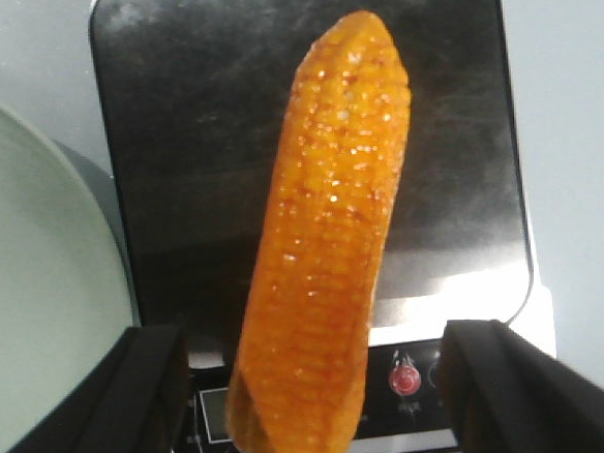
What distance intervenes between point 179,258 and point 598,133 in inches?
6.61

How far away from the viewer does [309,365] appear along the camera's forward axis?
0.138 metres

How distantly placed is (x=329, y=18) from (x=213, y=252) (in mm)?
88

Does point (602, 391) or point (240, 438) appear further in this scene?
point (240, 438)

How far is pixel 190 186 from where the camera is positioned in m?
0.176

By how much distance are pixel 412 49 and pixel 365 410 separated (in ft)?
0.428

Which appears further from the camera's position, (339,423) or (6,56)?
(6,56)

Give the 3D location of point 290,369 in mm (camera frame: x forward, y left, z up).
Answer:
(138, 3, -39)

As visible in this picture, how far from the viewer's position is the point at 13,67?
214 mm

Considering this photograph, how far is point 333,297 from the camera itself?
137mm

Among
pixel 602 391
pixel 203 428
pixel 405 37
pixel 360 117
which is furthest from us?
pixel 203 428

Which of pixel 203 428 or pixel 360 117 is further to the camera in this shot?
pixel 203 428

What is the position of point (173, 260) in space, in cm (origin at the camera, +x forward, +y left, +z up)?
(17.9, 4.5, -1.2)

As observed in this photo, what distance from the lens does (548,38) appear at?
200mm

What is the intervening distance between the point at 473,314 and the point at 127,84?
5.58 inches

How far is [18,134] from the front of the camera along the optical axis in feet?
0.653

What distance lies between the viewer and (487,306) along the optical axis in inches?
6.86

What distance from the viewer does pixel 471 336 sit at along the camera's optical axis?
11.0 cm

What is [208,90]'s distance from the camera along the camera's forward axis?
0.173 metres

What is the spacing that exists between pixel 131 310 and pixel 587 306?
17.9 cm

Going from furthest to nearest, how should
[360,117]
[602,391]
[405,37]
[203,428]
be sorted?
[203,428] > [405,37] > [360,117] > [602,391]

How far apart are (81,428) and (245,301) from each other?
0.323 feet

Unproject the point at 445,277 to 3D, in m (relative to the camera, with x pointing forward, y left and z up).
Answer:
(0.174, -0.049, -0.017)
